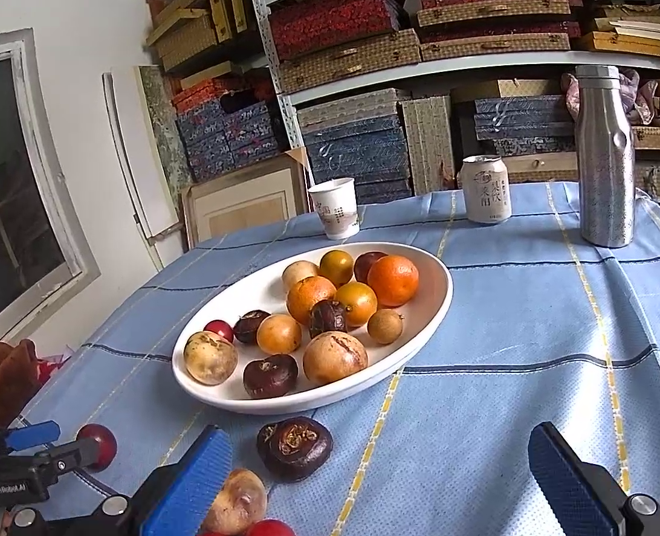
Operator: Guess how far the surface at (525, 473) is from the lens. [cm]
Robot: 15.2 cm.
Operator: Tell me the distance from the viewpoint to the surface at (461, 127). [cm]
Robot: 131.0 cm.
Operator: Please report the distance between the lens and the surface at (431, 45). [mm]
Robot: 1106 mm.
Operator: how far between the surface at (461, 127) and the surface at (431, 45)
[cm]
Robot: 35.5 cm.
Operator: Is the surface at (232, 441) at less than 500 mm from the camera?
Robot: Yep.
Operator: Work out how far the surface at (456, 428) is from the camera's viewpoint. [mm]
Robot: 199 mm.
